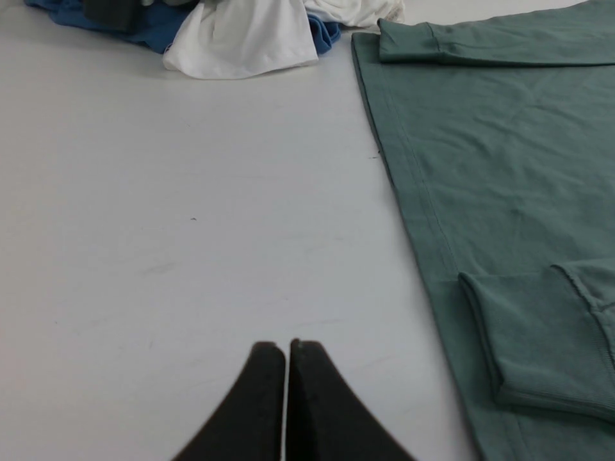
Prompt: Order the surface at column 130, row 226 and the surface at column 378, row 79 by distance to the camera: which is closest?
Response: The nearer one is the surface at column 130, row 226.

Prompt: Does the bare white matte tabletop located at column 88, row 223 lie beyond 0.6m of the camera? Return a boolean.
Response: False

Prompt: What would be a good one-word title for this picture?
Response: Laundry

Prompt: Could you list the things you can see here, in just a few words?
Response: Green garment, white and blue cloth, pale tabletop, dark gripper

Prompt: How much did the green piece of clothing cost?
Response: I can't tell its price from the photo.

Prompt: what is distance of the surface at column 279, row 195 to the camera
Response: It's roughly 0.390m from the lens.

